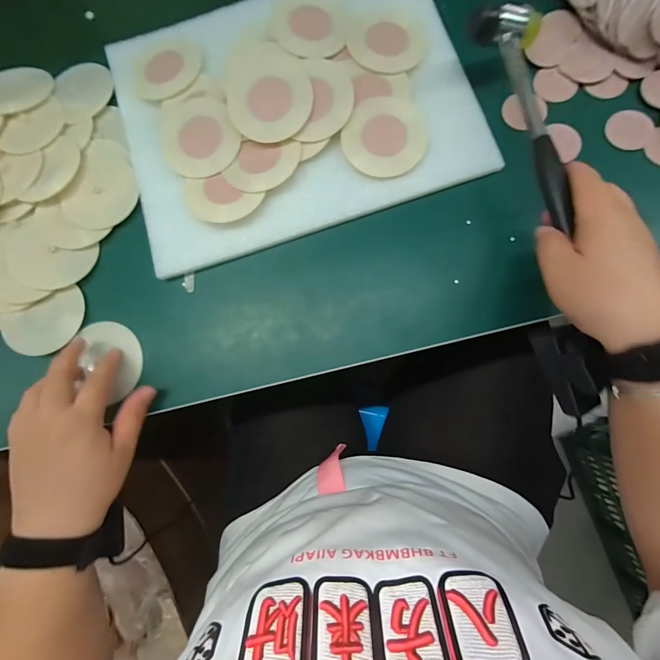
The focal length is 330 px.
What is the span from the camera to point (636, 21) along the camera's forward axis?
312mm

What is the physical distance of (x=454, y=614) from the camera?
0.20 metres

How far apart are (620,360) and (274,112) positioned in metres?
0.37

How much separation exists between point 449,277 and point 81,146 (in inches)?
16.81

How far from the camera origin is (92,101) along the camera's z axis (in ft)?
1.23

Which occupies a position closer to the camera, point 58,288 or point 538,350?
point 538,350

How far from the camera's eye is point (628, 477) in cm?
26.3

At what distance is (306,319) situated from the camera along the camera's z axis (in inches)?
13.08

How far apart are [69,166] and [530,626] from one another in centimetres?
56.3

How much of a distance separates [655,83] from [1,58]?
0.99m

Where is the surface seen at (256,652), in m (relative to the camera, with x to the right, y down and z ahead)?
(-0.043, 0.189, 0.191)

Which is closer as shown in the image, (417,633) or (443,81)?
(417,633)

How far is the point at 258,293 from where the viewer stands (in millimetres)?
340

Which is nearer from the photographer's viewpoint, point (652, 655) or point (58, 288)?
point (652, 655)

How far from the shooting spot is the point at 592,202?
0.766ft

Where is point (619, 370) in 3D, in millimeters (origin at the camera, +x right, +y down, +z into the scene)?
(196, 27, 221)

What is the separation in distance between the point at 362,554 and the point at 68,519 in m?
0.24

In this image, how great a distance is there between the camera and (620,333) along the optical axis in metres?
0.21

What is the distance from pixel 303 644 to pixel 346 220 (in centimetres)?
33.3

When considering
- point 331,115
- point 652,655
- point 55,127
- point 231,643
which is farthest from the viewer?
point 55,127

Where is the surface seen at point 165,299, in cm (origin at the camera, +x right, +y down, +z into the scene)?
(-17.5, -3.2, 34.7)

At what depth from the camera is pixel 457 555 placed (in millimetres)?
238

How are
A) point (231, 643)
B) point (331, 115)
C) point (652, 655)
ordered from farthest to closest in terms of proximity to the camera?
point (331, 115), point (652, 655), point (231, 643)
